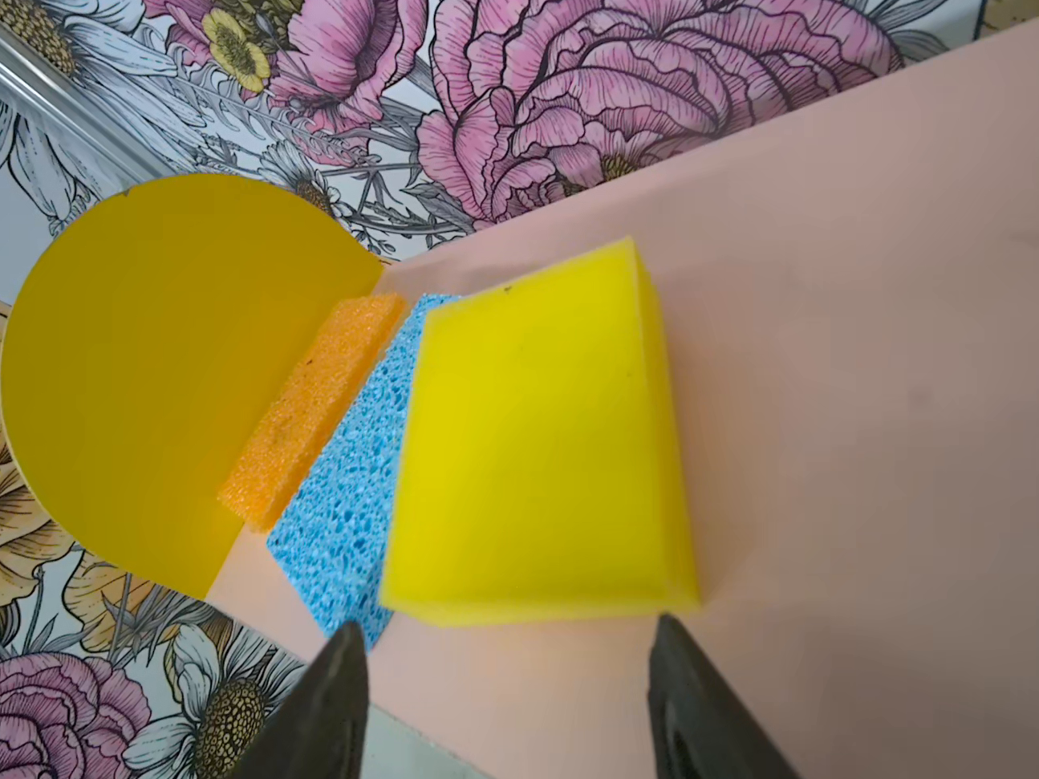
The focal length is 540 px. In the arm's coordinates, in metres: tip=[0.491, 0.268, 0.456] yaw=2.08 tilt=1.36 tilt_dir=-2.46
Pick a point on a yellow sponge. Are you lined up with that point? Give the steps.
Yellow sponge: pixel (535, 445)
Going straight down, the gripper lands at: (610, 705)
Offset right in the picture ≈ 0.003 m
Offset up in the picture ≈ 0.045 m
Picture right, in the arm's axes = (cos(yaw), sin(yaw)) = (cos(2.08), sin(2.08)) = (-0.487, 0.873)
Picture up, in the arm's axes = (-sin(yaw), cos(yaw)) = (-0.873, -0.487)
Move = offset right · picture right + offset up · picture up = 0.003 · (-0.487, 0.873) + 0.045 · (-0.873, -0.487) = (-0.041, -0.019) m
Goal = tip + move = (0.491, 0.268) + (-0.041, -0.019) = (0.450, 0.249) m
Length of the move = √((-0.041)² + (-0.019)²) = 0.045 m
Lined up (within 0.02 m)? 0.045 ≥ 0.02, so no
